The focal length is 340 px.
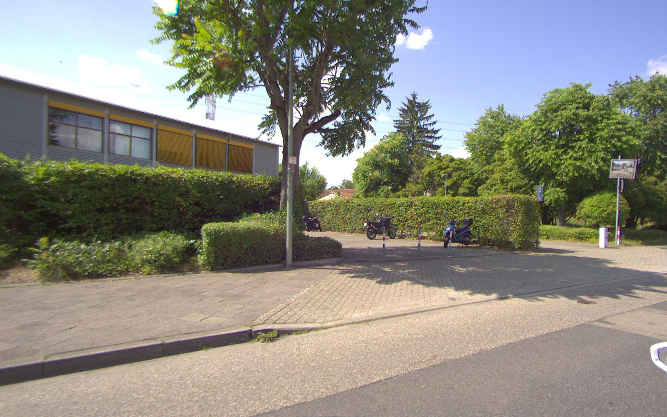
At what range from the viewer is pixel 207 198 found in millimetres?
9445

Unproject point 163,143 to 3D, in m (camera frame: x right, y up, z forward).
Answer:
(-11.33, 4.23, 22.41)

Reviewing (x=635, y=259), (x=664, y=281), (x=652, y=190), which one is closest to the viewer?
(x=664, y=281)

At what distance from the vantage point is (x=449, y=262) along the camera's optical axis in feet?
32.2

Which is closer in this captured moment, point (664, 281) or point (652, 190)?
point (664, 281)

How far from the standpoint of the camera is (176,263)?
7.69 metres

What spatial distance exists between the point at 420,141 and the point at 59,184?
52103 mm

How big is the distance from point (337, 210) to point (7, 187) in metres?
20.0

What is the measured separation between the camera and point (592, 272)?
9.04m

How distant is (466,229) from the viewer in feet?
50.4

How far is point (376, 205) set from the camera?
21.5 m

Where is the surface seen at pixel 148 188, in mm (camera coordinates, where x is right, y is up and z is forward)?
(-4733, 546, 8616)

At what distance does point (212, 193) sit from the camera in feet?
31.6

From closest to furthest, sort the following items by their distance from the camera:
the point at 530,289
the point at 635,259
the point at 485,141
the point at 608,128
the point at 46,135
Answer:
the point at 530,289 → the point at 635,259 → the point at 46,135 → the point at 608,128 → the point at 485,141

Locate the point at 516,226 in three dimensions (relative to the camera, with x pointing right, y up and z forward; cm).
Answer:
(727, -61, 1377)

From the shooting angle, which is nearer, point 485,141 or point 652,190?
point 652,190

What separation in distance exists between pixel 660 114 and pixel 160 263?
2981cm

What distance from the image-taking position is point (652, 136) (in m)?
22.6

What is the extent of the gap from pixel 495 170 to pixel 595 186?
5847mm

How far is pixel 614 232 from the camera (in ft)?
58.0

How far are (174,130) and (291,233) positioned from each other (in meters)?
18.0

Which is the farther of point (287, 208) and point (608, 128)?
point (608, 128)

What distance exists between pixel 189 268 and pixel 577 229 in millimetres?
20756
